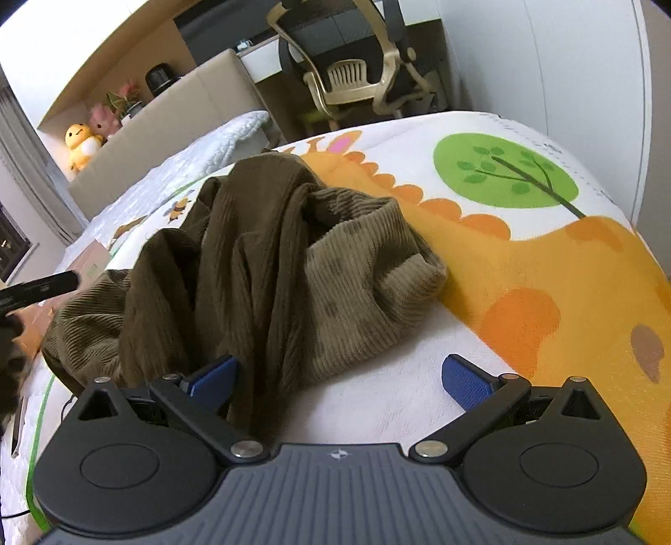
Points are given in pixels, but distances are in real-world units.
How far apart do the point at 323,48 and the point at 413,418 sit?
142.1cm

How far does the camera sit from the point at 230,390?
120 millimetres

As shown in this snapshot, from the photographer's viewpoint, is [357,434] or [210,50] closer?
[357,434]

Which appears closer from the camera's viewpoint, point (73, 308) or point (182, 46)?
point (73, 308)

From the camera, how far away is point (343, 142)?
14.92 inches

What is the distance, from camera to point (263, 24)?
1195mm

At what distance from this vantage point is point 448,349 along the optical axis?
0.151 meters

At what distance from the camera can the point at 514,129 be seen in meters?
0.295

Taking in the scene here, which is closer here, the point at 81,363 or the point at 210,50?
the point at 81,363

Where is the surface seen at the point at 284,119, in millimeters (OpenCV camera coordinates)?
(-286, -845, 1395)

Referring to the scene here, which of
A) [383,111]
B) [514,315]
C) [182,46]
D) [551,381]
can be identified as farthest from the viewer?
[182,46]

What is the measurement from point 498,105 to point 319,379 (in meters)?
1.291

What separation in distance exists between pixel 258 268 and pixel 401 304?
8.0 cm

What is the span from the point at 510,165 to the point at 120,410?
304 mm

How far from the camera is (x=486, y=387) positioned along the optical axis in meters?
0.092

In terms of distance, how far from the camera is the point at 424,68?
0.979 meters

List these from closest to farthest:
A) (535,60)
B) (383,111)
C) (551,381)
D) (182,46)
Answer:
(551,381), (535,60), (383,111), (182,46)

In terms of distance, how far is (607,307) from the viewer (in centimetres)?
12.4

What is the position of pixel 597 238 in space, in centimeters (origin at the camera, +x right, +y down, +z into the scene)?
(16.8, -3.2, 15.3)

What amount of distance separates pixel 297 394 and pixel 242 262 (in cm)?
8.2

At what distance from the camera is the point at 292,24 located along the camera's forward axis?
942 mm

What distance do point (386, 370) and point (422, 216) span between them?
5.08 inches

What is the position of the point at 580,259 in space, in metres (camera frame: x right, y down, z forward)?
(0.145, -0.017, 0.149)
